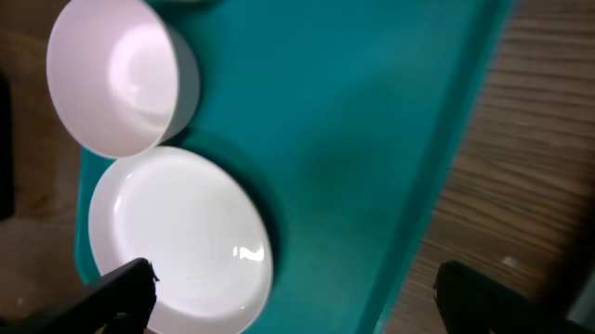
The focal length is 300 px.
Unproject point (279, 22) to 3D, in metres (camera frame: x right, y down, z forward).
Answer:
(-0.012, -0.107, 0.225)

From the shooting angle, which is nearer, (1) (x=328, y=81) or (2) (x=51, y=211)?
(1) (x=328, y=81)

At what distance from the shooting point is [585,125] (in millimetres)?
190

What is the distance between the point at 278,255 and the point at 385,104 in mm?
152

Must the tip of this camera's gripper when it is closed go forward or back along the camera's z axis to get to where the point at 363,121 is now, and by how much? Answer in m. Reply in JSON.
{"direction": "forward", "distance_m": 0.127}

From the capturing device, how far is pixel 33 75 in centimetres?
29.9

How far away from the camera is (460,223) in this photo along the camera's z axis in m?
0.22

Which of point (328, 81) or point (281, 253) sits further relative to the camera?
point (281, 253)

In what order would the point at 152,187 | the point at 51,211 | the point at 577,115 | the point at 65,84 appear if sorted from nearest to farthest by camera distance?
1. the point at 577,115
2. the point at 65,84
3. the point at 152,187
4. the point at 51,211

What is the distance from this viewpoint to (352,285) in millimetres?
247

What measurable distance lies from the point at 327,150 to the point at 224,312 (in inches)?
7.14

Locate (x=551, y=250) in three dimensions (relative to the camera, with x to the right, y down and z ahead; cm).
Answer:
(17.8, 5.9, 20.8)

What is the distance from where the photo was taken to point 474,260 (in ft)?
0.73

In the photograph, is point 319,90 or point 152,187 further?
point 152,187

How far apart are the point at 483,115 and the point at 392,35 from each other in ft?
0.27

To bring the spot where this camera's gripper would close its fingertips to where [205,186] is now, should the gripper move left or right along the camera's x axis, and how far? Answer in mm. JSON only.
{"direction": "left", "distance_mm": 78}

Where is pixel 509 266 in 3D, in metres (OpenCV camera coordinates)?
(0.156, 0.073, 0.217)

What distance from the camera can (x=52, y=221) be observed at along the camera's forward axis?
1.083ft

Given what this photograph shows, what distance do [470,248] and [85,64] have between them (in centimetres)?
33.3

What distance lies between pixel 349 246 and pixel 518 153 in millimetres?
136

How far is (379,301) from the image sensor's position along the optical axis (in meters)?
0.24

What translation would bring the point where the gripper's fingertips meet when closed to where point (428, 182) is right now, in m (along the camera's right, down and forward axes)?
(0.095, -0.023, 0.118)

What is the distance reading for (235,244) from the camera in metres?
0.27

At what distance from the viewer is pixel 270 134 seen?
243mm

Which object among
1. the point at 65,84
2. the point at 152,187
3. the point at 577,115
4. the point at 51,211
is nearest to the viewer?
the point at 577,115

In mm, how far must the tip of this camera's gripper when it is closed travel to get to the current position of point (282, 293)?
189

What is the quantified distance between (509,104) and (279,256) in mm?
206
